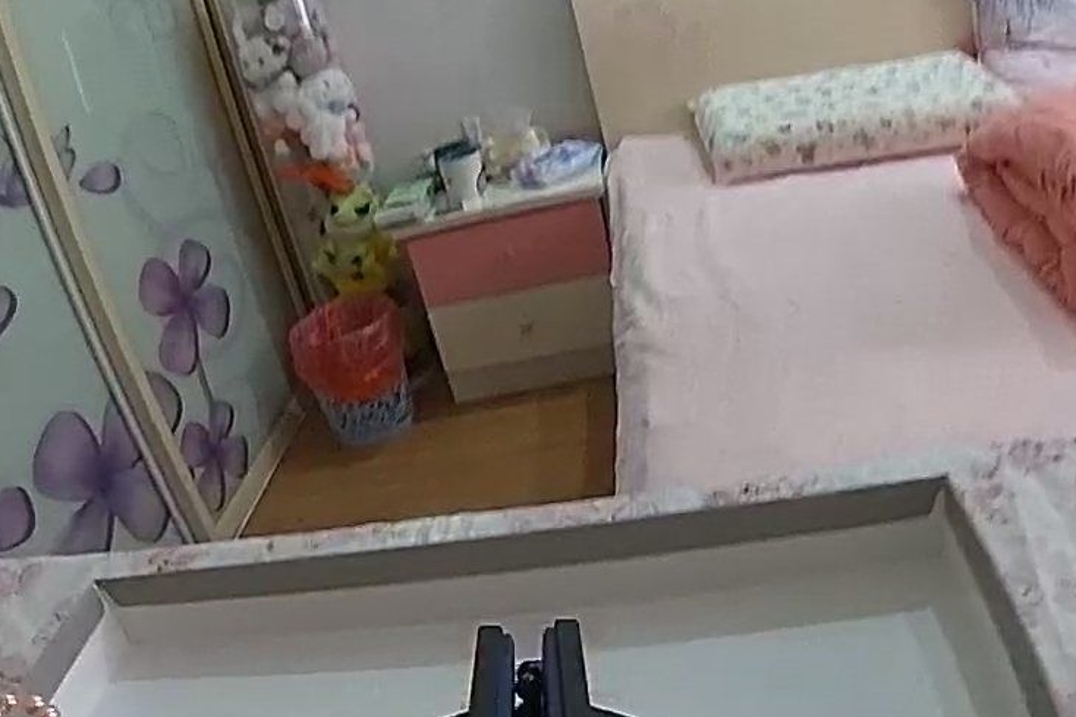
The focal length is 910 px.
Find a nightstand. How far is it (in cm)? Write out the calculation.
Pixel: (516, 269)
Edges: (493, 188), (532, 388)
Size in pixels = √((532 − 493)² + (388 − 188)²) = 204 px
Physical size ≈ 46.7 cm
Depth = focal length × physical size / size in pixels = 910 × 46.7 / 204 = 208.3 cm
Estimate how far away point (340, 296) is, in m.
2.178
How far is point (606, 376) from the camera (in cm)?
206.9
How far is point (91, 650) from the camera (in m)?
0.325
